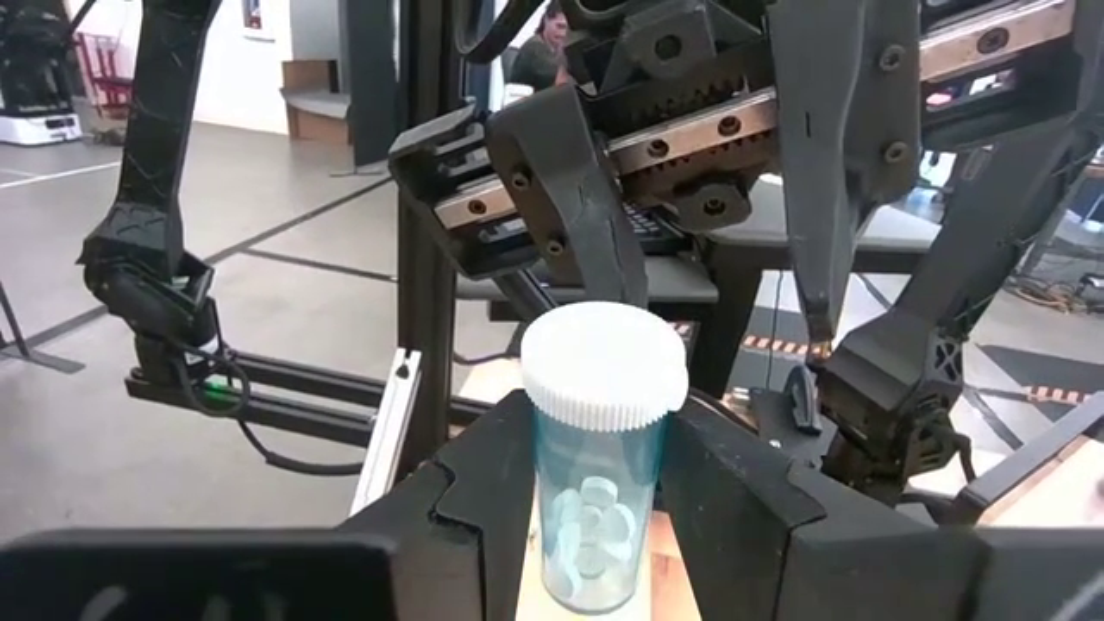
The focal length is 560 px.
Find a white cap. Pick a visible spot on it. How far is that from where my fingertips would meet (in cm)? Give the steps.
Where the fingertips would meet: at (602, 406), depth ≈ 10.9 cm
White cap: at (602, 373), depth ≈ 8.7 cm
Ahead = object depth - fingertip depth = 8.7 - 10.9 = -2.2 cm
Right of the fingertips ≈ -0.2 cm
Down from the fingertips ≈ -0.9 cm
Total distance = √(ahead² + right² + down²) = √((-2.2)² + (-0.2)² + (-0.9)²) = 2.4 cm
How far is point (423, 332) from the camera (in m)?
0.425
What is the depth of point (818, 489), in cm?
6.6
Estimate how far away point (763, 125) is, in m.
0.158
